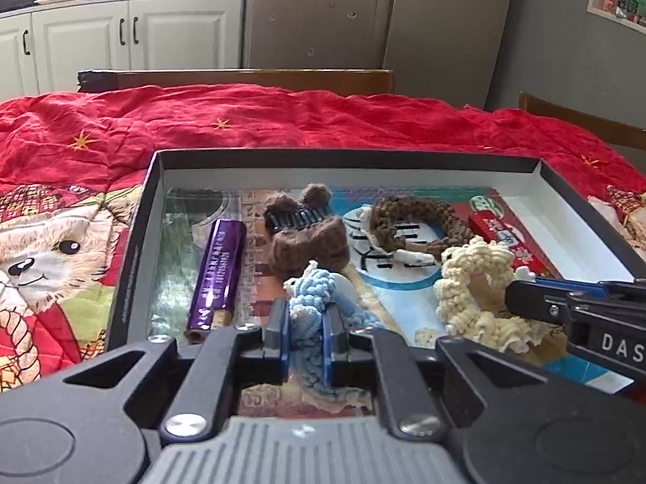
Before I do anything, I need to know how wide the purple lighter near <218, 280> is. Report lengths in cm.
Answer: Somewhere near 2.1 centimetres.
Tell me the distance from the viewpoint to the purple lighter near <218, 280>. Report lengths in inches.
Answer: 7.7 inches or so.
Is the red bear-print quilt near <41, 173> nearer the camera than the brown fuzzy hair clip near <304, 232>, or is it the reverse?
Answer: The brown fuzzy hair clip, by the look of it.
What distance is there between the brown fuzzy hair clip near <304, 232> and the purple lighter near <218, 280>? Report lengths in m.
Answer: About 0.051 metres, straight-line.
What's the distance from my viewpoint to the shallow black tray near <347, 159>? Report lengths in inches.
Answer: It's about 11.1 inches away.
